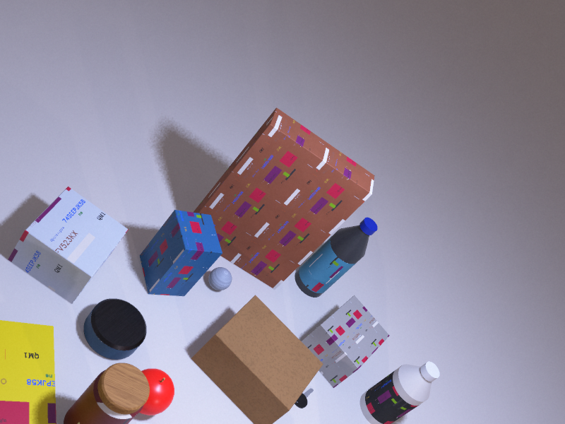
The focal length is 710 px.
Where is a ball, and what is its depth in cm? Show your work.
Pixel: (219, 278)
Endpoints: (208, 278), (231, 278)
Apparent size = 231 - 208 = 23 px
Real size ≈ 3.8 cm
Depth = focal length · real size / apparent size = 710 · 3.8 / 23 = 117.3 cm
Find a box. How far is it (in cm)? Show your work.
Pixel: (283, 198)
Endpoints: (231, 163), (326, 238)
Apparent size = √((326 - 231)² + (238 - 163)²) = 121 px
Real size ≈ 20.4 cm
Depth = focal length · real size / apparent size = 710 · 20.4 / 121 = 119.7 cm
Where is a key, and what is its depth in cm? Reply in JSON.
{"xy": [303, 399], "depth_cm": 116.2}
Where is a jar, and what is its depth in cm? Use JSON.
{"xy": [111, 397], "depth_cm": 82.8}
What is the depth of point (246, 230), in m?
1.219
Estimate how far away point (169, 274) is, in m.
1.088
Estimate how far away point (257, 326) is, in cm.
109.9
